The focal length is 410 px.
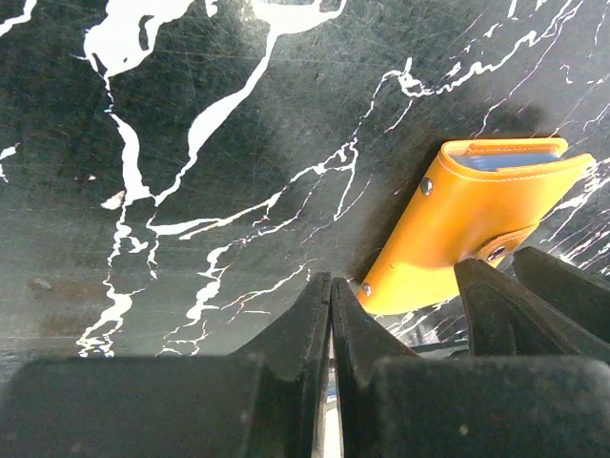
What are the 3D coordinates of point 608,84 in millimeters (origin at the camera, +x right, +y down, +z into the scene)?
(119, -57, 152)

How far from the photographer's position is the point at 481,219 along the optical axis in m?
0.165

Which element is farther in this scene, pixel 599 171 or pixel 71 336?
pixel 599 171

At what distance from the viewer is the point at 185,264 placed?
153 mm

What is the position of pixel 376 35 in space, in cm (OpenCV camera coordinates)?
(1.8, -4.9, 10.3)

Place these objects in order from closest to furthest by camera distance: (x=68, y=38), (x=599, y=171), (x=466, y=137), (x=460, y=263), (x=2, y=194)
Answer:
(x=68, y=38) → (x=2, y=194) → (x=466, y=137) → (x=460, y=263) → (x=599, y=171)

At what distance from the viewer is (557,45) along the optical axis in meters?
0.127

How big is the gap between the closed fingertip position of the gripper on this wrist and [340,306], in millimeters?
42

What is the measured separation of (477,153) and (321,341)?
9.9cm

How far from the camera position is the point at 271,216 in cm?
14.7

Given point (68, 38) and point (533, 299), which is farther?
point (533, 299)

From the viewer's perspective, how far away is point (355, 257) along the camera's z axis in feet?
0.639

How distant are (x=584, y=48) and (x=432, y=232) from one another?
83mm

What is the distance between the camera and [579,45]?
0.130 meters

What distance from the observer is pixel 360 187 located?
0.152 meters

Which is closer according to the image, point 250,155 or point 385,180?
point 250,155

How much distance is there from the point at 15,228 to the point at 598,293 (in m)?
0.211

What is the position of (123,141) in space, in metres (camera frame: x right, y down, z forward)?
(-0.044, -0.021, 0.105)

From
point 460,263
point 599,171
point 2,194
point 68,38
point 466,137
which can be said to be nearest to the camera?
point 68,38

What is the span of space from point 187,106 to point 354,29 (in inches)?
1.76

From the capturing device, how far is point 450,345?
0.410 meters

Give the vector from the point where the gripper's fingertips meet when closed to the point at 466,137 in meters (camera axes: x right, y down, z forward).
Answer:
(0.051, -0.053, 0.000)

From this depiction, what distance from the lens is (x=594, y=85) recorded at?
0.491ft

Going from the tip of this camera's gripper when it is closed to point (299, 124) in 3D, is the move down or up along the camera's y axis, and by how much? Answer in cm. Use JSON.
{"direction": "up", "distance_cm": 4.9}

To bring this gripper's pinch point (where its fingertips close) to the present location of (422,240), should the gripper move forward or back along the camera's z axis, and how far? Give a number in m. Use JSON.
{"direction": "forward", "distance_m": 0.021}

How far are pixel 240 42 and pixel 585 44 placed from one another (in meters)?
0.116

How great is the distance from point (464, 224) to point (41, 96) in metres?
0.144
